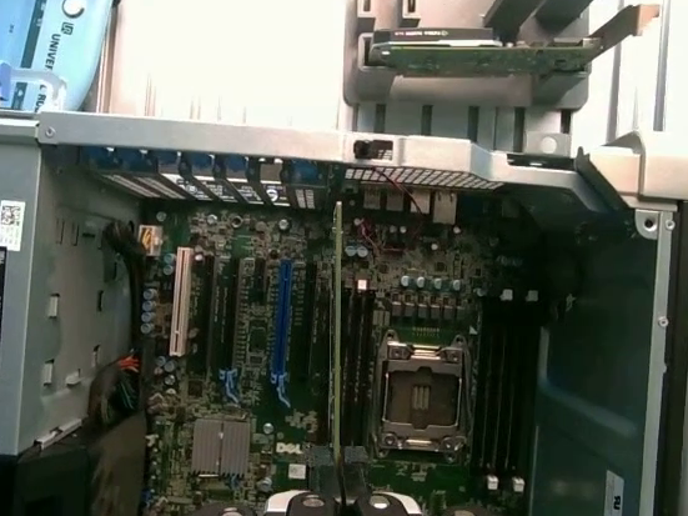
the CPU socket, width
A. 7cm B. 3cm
A. 7cm
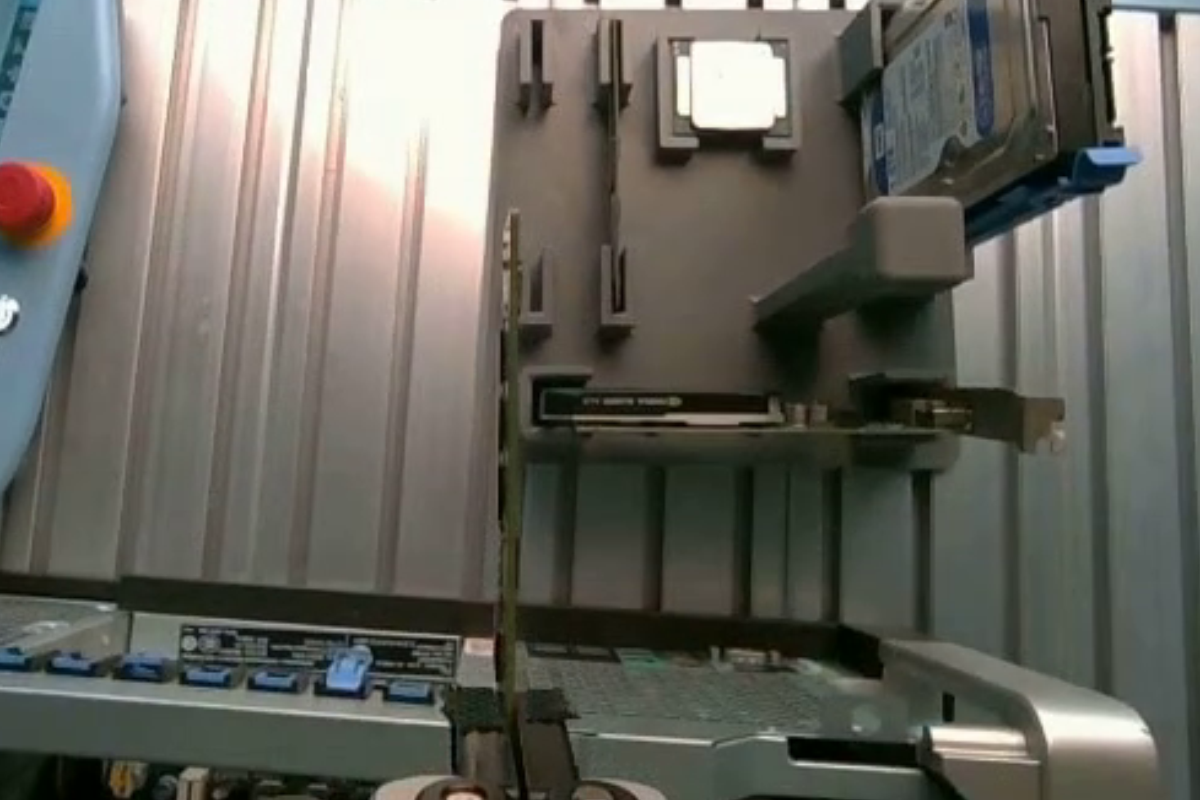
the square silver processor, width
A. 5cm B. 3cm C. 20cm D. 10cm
A. 5cm
